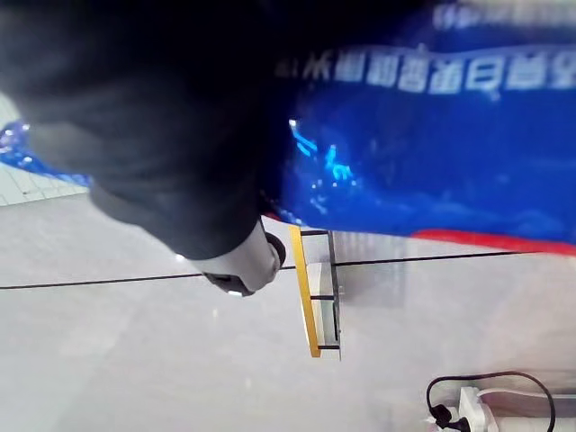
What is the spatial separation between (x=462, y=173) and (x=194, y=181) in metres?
0.065

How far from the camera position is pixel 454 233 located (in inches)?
3.19

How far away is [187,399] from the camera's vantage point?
30.28 inches

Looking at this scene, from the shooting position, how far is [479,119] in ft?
0.206

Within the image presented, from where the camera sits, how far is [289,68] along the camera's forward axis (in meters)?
0.064

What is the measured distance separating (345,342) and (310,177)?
0.583m

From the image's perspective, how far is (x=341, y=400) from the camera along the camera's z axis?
0.682 meters

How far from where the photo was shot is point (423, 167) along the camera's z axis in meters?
0.070

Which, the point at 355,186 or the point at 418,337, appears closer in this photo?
the point at 355,186

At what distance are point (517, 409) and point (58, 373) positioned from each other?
1194 millimetres

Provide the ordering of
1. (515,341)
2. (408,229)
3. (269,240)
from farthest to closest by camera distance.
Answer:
(515,341)
(269,240)
(408,229)

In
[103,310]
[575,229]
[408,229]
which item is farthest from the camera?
[103,310]

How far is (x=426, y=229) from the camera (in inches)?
3.26

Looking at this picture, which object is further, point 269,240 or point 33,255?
point 33,255

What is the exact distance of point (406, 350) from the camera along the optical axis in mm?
565

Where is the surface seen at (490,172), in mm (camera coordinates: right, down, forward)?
(51, -13, 66)

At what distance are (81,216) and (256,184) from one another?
1.792 feet

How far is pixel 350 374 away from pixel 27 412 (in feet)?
3.781

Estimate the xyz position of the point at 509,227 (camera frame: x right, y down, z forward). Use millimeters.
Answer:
(61, 0, 73)

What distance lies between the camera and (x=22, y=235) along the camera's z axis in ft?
1.735

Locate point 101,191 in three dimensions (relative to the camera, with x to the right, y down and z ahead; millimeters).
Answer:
(-42, -9, 63)

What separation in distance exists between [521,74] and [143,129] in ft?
0.255
